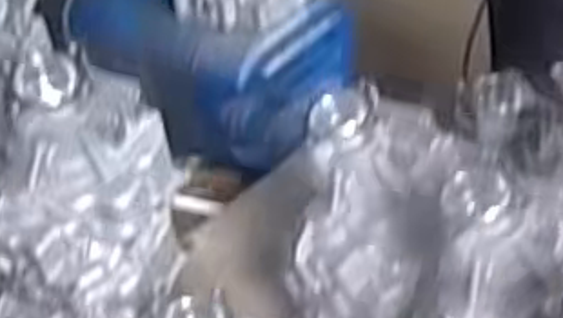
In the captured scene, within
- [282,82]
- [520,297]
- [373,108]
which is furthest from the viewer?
[282,82]

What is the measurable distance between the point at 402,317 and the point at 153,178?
316 millimetres

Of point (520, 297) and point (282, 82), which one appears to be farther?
point (282, 82)

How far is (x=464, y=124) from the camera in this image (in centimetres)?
144.7

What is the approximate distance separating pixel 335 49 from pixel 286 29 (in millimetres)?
134

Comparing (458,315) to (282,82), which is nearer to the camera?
(458,315)

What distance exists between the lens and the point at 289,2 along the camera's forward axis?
1605 millimetres

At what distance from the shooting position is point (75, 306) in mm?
1109

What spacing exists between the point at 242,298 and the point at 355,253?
31.2 centimetres

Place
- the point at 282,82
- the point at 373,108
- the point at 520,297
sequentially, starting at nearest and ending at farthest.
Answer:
the point at 520,297 → the point at 373,108 → the point at 282,82

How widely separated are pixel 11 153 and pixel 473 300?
502 mm

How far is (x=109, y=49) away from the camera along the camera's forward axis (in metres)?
1.694

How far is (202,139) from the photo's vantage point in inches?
65.00

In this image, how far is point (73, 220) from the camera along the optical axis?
1.114 metres

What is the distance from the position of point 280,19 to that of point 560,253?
24.63 inches

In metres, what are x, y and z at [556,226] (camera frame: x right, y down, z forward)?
(0.279, 0.069, 1.120)

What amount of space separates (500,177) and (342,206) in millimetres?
220

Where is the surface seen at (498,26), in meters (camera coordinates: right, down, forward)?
(0.343, -0.209, 1.755)

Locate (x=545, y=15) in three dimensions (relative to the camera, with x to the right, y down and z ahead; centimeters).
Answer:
(37.6, -20.4, 158.5)

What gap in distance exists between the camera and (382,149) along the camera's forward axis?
48.23 inches

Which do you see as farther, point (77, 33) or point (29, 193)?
point (77, 33)

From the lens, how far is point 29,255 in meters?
1.115

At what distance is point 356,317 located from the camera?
1269 mm
